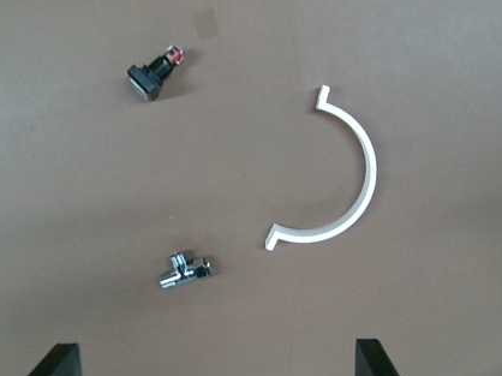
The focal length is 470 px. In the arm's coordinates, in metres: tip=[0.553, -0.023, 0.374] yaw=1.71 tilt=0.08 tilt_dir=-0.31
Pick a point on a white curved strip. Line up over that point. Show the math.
White curved strip: at (279, 233)
Spot straight below the gripper: (251, 178)
Error right in the image ≈ 0.030 m
Error up in the image ≈ -0.061 m
Image right, in the arm's axes = (cos(yaw), sin(yaw)) = (cos(1.71), sin(1.71)) = (-0.139, 0.990)
Image up, in the arm's axes = (-sin(yaw), cos(yaw)) = (-0.990, -0.139)
Move = error right * image right + error up * image up = 0.030 * (-0.139, 0.990) + (-0.061) * (-0.990, -0.139) = (0.056, 0.038) m
New position = tip + move = (0.553, -0.023) + (0.056, 0.038) = (0.609, 0.015) m
Distance to move = sqrt(0.056^2 + 0.038^2) = 0.068 m
Lined up already (within 0.02 m)? 0.068 >= 0.02, so no
